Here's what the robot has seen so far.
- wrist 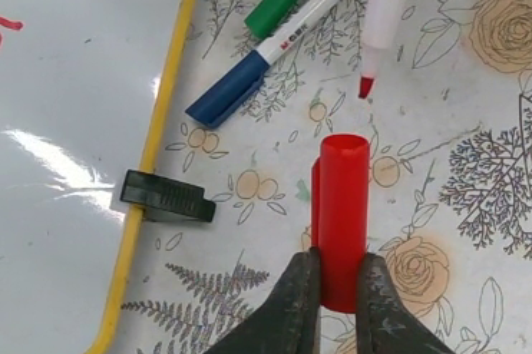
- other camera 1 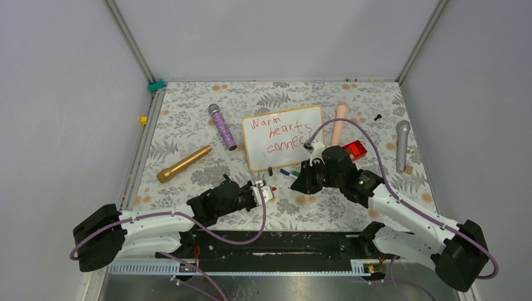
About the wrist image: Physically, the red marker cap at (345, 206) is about four centimetres in length.
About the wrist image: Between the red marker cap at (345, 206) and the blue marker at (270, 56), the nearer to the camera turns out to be the red marker cap.
